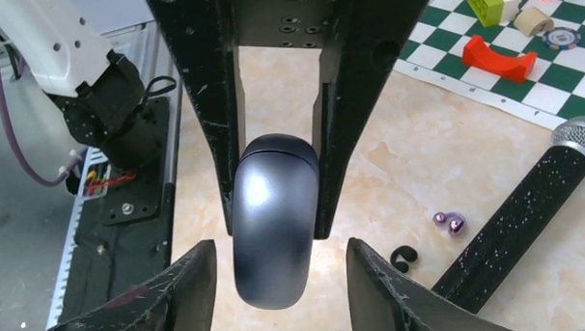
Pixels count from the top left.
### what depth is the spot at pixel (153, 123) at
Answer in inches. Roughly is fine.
about 22 inches

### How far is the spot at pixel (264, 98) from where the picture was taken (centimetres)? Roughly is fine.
about 56 centimetres

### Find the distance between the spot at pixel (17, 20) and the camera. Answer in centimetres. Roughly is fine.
about 35 centimetres

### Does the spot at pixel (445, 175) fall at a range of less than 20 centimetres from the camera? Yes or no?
no

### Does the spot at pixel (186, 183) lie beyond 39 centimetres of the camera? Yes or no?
yes

